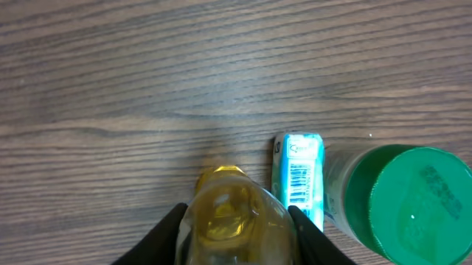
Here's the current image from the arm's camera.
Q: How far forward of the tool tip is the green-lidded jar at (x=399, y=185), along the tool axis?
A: 27 mm
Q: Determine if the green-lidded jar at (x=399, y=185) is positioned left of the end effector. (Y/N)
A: N
